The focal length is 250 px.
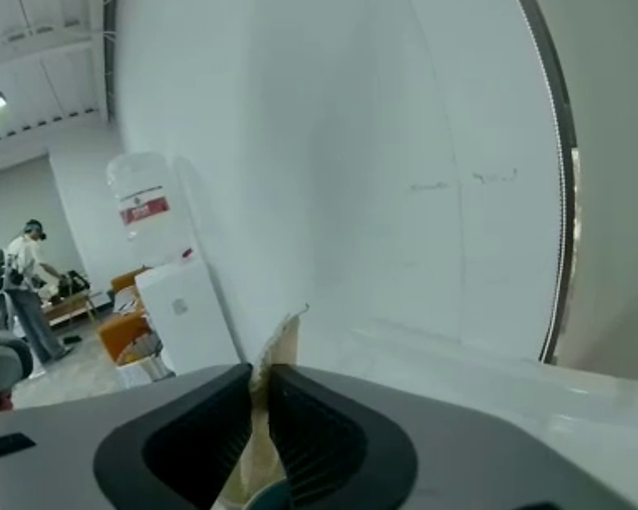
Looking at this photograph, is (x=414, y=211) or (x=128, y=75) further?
(x=128, y=75)

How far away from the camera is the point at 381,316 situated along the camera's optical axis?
380mm

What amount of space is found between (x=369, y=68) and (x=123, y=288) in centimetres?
292.6

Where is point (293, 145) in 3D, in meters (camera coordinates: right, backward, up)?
(-0.037, -0.378, 0.175)

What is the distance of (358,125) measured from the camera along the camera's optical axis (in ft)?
0.945

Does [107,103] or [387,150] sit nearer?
[387,150]

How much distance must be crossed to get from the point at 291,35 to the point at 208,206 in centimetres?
57.3

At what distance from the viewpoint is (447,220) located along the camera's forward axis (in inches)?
10.28

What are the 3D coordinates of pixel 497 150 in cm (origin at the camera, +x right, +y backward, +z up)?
(16.5, -20.0, 9.0)

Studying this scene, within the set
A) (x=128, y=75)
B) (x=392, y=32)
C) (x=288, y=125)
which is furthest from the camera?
(x=128, y=75)

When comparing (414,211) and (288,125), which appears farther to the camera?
(288,125)

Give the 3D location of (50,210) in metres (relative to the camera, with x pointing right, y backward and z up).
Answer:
(-3.402, -2.074, 0.530)

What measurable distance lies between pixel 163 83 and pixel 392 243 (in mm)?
958

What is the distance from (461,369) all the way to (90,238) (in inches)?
145.65

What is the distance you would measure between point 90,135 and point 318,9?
3.616m

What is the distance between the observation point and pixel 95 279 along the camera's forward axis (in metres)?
2.482

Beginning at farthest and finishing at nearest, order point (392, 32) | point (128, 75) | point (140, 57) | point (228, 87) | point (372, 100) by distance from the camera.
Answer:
point (128, 75) → point (140, 57) → point (228, 87) → point (372, 100) → point (392, 32)

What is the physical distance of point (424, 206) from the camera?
0.274m

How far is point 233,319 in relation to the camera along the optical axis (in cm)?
95.1

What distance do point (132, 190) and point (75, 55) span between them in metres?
1.937

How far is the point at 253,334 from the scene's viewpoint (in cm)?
83.5

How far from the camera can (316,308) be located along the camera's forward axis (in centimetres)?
49.9

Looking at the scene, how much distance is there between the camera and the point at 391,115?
25.5 centimetres
